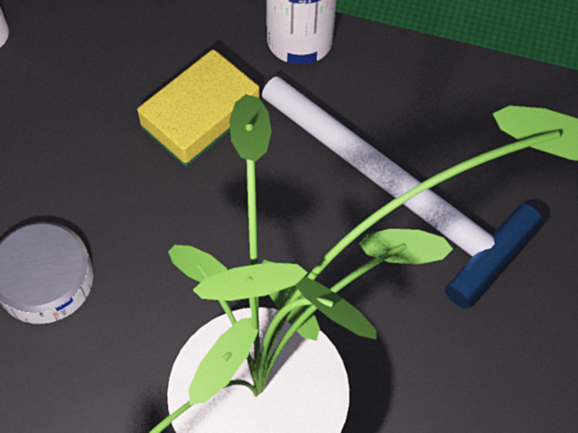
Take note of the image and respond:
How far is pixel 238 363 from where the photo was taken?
567 millimetres

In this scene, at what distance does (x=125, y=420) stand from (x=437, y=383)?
263mm

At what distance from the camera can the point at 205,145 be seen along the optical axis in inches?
35.90

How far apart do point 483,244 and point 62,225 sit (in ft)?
1.213

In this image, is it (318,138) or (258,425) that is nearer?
(258,425)

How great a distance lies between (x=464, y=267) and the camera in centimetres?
84.7

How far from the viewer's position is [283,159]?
0.918 meters

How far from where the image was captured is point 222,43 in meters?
0.980

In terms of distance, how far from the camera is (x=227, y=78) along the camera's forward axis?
0.920 metres

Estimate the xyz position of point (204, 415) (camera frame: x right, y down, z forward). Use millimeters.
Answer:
(-60, 141, 684)

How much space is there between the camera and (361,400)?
0.810m

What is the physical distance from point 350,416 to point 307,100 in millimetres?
303

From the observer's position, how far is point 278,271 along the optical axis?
505 mm

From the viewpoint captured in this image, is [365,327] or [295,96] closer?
[365,327]

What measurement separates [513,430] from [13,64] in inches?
23.17

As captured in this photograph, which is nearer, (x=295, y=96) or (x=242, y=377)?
(x=242, y=377)

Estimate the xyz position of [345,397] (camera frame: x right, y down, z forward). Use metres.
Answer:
(0.040, 0.129, 0.692)
